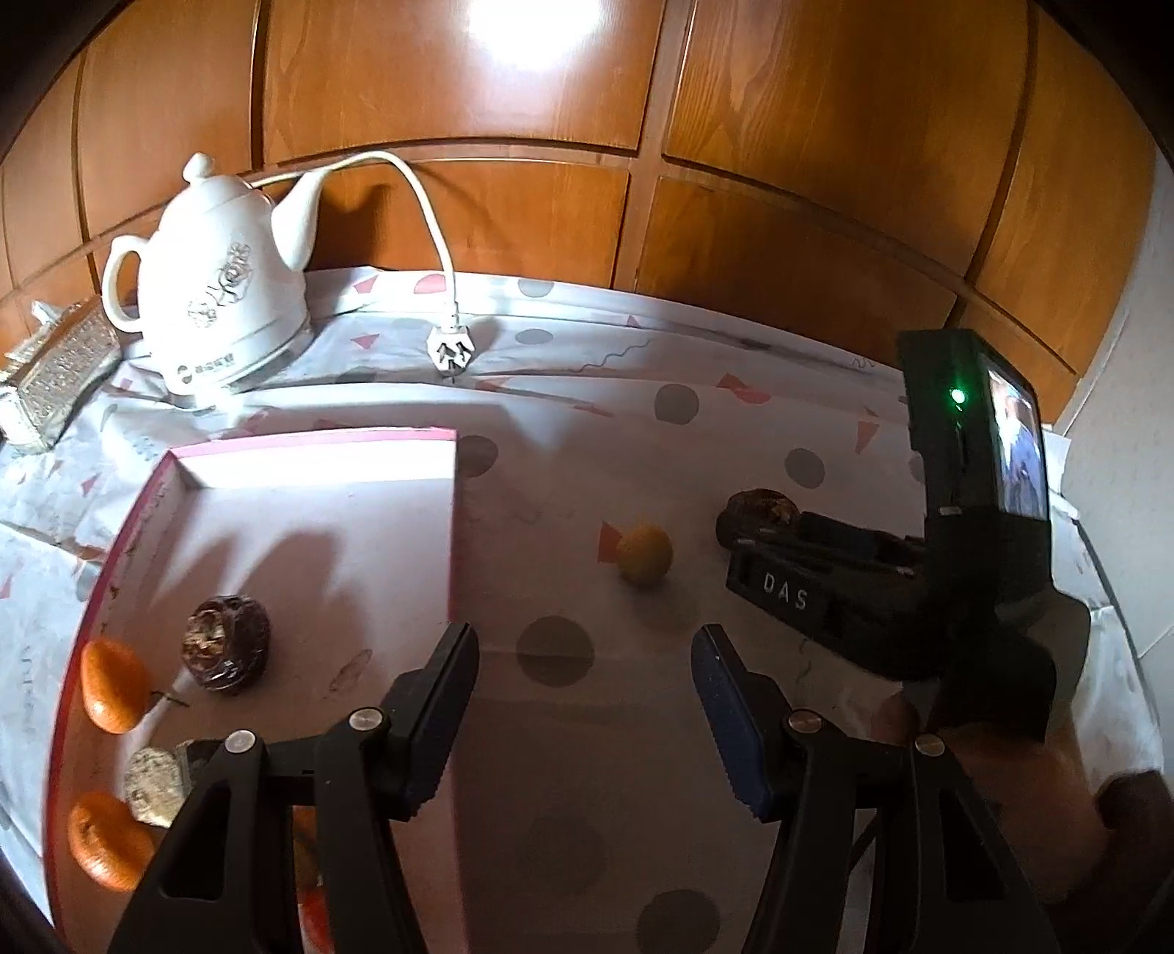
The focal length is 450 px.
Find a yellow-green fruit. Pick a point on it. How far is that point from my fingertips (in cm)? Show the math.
Where the fingertips would meet: at (582, 628), depth ~ 13.1 cm
Yellow-green fruit: at (646, 548), depth ~ 19.5 cm
Ahead = object depth - fingertip depth = 19.5 - 13.1 = 6.4 cm
Right of the fingertips ~ 2.8 cm
Down from the fingertips ~ -1.8 cm
Total distance = sqrt(ahead**2 + right**2 + down**2) = sqrt(6.4**2 + 2.8**2 + (-1.8)**2) = 7.2 cm
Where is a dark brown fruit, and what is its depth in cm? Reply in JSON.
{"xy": [226, 641], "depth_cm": 12.3}
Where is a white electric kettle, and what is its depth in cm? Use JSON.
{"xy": [238, 253], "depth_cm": 20.4}
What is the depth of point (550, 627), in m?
0.180
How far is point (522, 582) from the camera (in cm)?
19.3
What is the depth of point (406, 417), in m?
0.246
